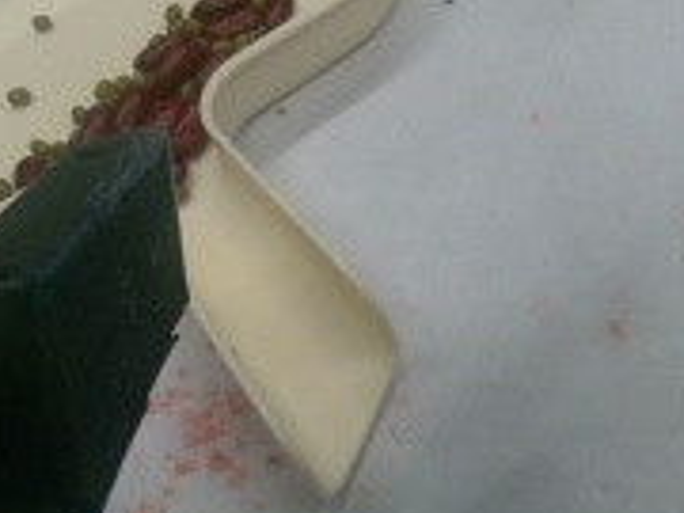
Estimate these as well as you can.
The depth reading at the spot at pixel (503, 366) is 15.1 cm.
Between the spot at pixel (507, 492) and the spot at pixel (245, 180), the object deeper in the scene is the spot at pixel (245, 180).
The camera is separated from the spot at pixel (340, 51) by 19.4 cm.
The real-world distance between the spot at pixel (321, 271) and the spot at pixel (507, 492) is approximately 5.8 cm.
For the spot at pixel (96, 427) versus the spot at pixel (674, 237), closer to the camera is the spot at pixel (96, 427).
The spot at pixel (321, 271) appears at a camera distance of 17.0 cm.
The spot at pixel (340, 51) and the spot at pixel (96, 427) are 12.8 cm apart.
